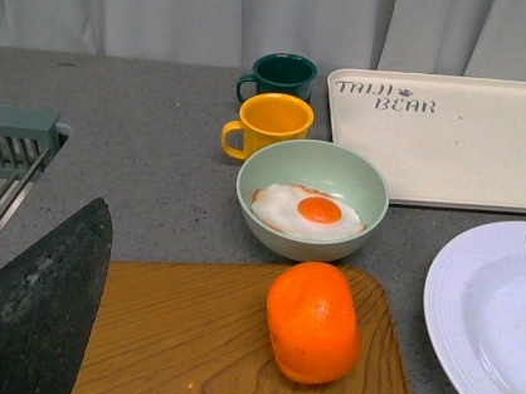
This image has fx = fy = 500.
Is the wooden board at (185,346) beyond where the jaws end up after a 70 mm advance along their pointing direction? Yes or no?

yes

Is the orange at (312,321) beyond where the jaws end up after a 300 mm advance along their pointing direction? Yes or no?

no

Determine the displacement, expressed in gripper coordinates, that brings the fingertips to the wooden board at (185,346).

left 2.8 in / down 9.6 in / forward 5.9 in

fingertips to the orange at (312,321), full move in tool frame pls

right 0.6 in / down 7.5 in / forward 5.0 in

